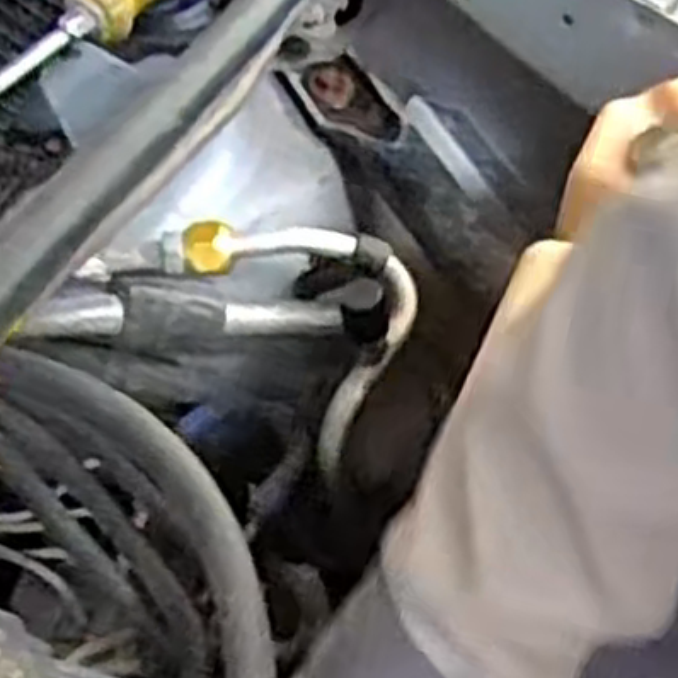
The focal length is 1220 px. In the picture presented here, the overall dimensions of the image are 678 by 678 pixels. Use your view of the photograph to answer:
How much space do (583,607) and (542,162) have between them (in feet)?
1.366

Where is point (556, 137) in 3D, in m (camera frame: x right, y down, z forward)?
(0.123, -0.114, 0.681)

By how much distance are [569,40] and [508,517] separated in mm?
360

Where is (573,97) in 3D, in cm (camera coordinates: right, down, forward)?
(12.4, -12.7, 63.7)

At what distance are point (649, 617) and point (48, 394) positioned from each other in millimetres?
225

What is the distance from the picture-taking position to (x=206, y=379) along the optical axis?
643mm

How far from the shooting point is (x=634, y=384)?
0.957 feet

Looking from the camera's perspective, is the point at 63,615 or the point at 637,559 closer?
the point at 637,559

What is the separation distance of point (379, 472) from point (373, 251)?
153mm

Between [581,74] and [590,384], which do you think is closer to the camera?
[590,384]

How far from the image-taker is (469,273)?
1.963 feet

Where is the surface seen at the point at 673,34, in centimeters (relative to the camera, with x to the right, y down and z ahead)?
(16.1, -14.6, 57.5)

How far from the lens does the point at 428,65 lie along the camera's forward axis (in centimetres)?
69.5

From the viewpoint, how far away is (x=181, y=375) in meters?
0.635

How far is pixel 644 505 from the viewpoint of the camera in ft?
0.986

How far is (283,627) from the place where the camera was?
1.794 ft

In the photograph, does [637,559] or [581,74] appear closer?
[637,559]

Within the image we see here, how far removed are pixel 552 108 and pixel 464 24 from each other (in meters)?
0.066

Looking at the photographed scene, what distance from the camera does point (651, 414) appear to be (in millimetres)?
292

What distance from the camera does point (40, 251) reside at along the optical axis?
1.310 feet

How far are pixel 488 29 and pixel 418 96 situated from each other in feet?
0.272
